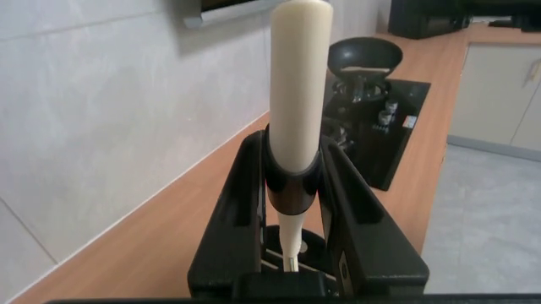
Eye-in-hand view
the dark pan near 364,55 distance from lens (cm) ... 110.2
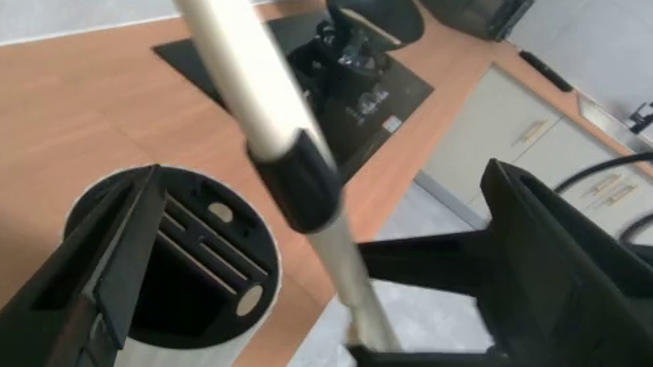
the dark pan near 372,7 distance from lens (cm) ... 116.0
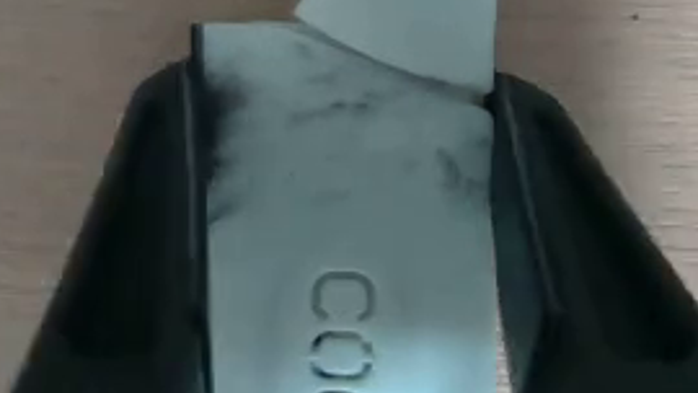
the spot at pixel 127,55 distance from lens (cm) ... 13.9
